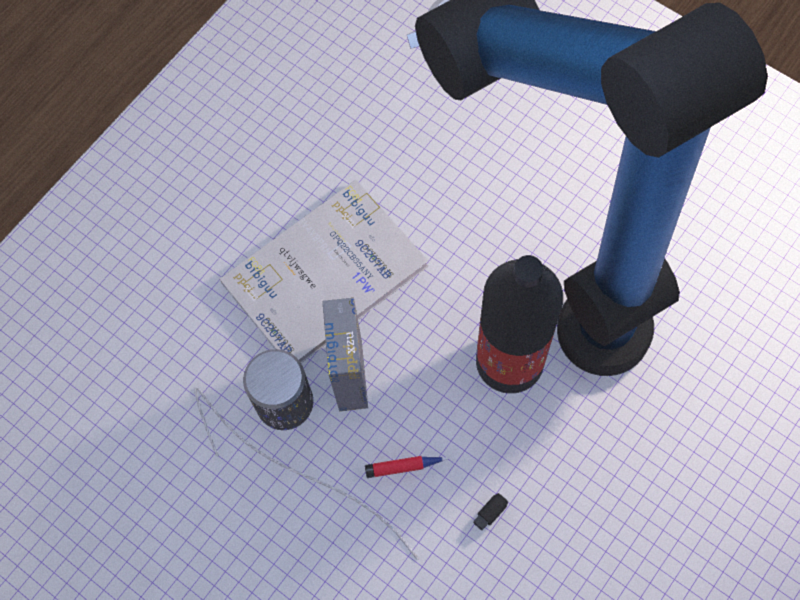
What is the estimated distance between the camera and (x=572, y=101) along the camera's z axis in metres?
1.595

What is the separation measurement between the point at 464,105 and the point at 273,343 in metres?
0.438

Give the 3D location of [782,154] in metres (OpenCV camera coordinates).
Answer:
(0.524, -0.199, 1.556)

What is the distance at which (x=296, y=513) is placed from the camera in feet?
4.591

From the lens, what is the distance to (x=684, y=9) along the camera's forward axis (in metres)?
2.602

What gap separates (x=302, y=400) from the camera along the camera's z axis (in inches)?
53.88

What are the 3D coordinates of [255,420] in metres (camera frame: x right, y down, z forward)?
(-0.183, 0.153, 1.443)

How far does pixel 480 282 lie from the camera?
1502mm

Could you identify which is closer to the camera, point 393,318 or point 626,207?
point 626,207

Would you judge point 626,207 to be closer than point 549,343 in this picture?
Yes

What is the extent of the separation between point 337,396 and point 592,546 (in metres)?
0.358

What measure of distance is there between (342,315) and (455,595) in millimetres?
363

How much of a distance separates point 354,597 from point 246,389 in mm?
281

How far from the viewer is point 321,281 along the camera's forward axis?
1488 mm

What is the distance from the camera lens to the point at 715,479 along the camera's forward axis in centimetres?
140.0

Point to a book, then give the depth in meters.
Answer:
[322, 269], 1.494 meters

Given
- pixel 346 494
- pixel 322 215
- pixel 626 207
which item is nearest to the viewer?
pixel 626 207

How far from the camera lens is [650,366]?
145.4 centimetres
